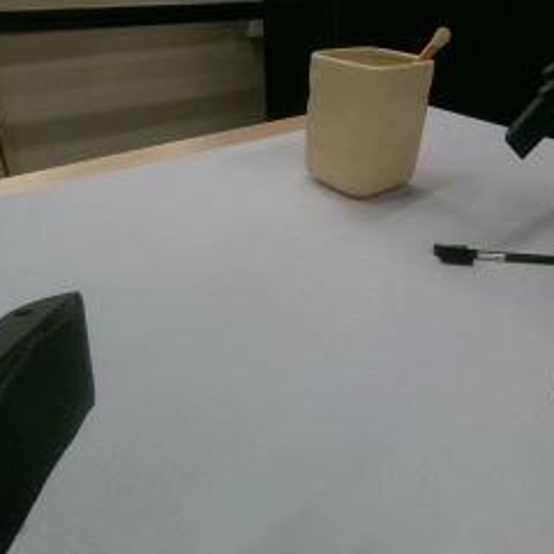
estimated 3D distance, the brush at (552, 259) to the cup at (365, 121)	173 millimetres
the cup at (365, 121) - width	98 millimetres
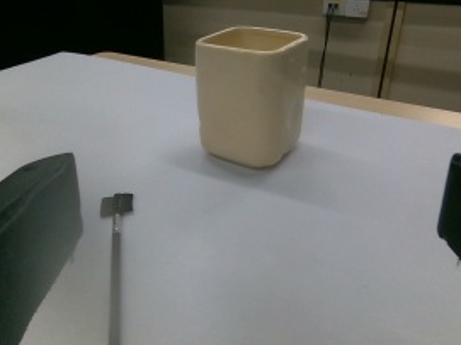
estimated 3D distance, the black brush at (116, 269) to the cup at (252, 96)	163 millimetres
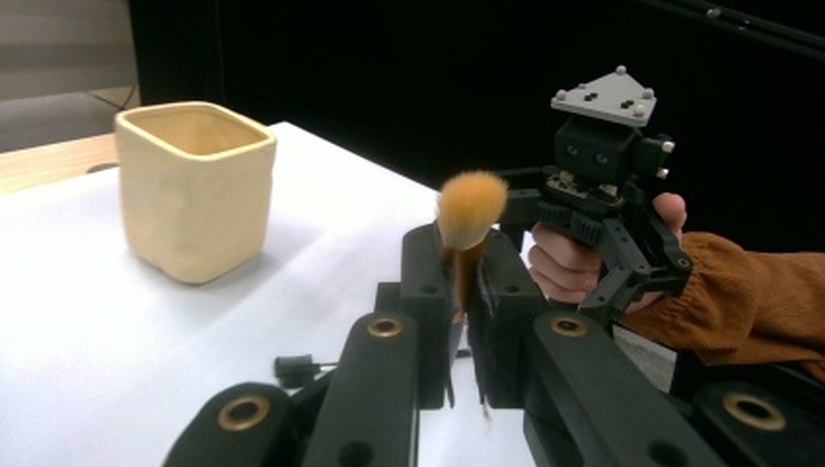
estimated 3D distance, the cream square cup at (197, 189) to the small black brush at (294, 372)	135 millimetres
